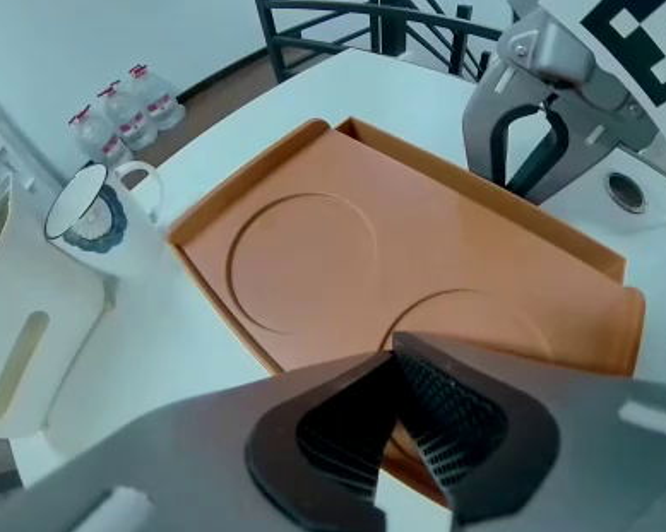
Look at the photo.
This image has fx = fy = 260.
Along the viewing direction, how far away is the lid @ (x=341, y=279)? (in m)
Roughly 0.131 meters from the viewpoint.
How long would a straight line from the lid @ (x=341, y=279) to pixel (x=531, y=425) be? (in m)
~0.099 meters
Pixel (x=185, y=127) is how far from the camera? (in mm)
It's roughly 1834 millimeters from the lens.
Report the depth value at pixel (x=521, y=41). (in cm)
Approximately 7.1 centimeters.
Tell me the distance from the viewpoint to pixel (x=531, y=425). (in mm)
Somewhere near 46 millimeters.
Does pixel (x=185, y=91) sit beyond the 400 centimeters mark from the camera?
No.
